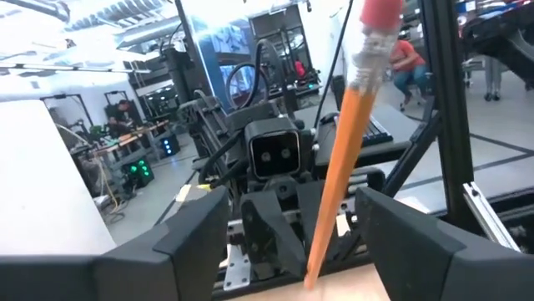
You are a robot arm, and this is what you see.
The gap between the jaw tips and the orange pencil is about 69 millimeters.
